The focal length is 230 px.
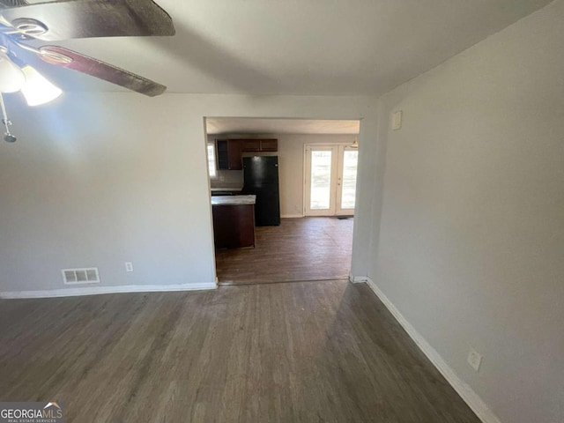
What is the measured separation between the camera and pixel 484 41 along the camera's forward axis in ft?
4.06

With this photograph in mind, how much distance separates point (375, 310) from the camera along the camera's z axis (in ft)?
7.54

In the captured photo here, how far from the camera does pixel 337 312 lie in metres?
2.26

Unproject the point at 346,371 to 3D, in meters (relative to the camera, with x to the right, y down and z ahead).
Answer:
(0.47, 1.15, 1.63)

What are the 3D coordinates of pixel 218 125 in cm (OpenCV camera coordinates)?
(-122, -164, 432)

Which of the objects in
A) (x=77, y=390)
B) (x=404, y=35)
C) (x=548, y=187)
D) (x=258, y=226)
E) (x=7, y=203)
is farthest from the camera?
(x=258, y=226)

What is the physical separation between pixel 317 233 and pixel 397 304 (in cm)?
261

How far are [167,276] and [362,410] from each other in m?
2.24

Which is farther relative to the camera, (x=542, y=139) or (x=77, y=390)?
(x=77, y=390)

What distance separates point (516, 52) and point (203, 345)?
2694 mm

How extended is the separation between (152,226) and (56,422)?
158 centimetres

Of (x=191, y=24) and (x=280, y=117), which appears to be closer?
(x=191, y=24)

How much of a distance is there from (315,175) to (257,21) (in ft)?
16.3

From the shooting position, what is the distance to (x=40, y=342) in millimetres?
1875

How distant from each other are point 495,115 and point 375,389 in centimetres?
178

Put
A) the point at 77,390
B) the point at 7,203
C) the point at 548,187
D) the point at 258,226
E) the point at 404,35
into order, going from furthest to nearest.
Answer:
the point at 258,226
the point at 7,203
the point at 77,390
the point at 404,35
the point at 548,187

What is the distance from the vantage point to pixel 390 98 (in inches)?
86.0

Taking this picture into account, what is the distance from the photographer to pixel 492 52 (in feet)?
3.95

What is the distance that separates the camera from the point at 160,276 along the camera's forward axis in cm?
261

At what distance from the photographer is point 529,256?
1.06 metres

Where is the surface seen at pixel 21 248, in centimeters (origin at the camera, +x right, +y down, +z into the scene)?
(-273, 38, 238)

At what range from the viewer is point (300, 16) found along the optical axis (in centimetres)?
105

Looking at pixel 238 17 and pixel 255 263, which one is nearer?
pixel 238 17
